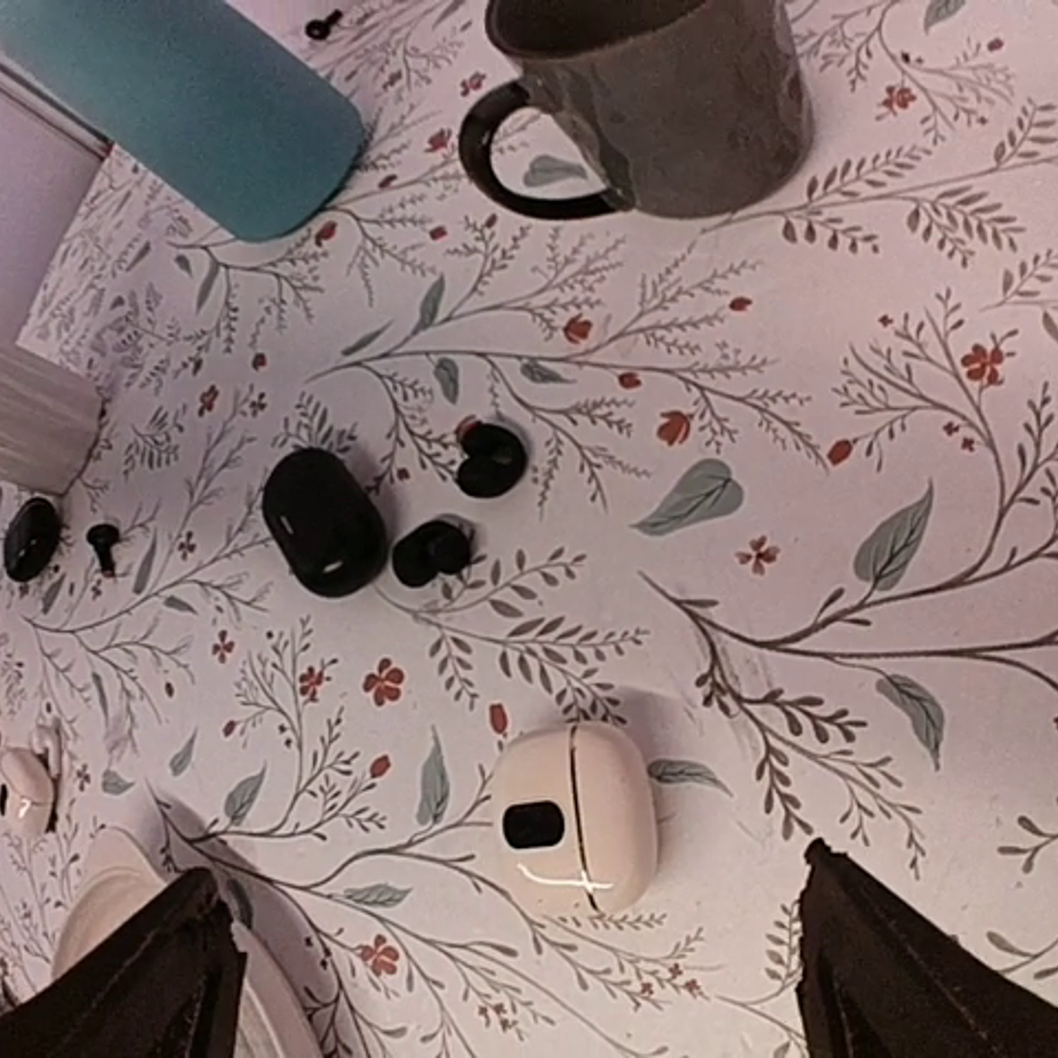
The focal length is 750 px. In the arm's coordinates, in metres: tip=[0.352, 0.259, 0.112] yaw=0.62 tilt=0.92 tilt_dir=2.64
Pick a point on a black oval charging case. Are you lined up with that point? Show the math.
Black oval charging case: at (322, 519)
Spot straight below the gripper: (723, 842)
Error right in the picture ≈ -0.125 m
Error up in the picture ≈ 0.112 m
Picture right, in the arm's axes = (cos(yaw), sin(yaw)) = (cos(0.62), sin(0.62)) = (0.814, 0.581)
Picture up, in the arm's axes = (-sin(yaw), cos(yaw)) = (-0.581, 0.814)
Move = error right × picture right + error up × picture up = -0.125 × (0.814, 0.581) + 0.112 × (-0.581, 0.814) = (-0.167, 0.019) m
Target = tip + move = (0.352, 0.259) + (-0.167, 0.019) = (0.185, 0.278) m
Length of the move = √((-0.167)² + 0.019²) = 0.168 m
Lined up (within 0.02 m)? 0.168 ≥ 0.02, so no
